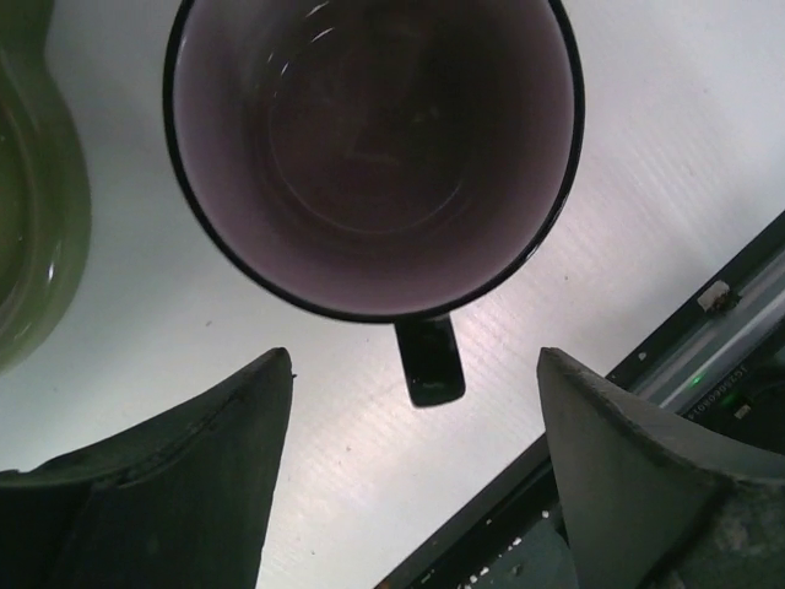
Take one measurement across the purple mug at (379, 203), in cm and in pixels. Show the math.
Physical span ≈ 8.1 cm
Edges: (189, 203), (563, 203)
Apparent span = 563 - 189 = 374 px
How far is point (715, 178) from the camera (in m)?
0.213
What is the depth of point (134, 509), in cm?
6.7
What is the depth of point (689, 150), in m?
0.208
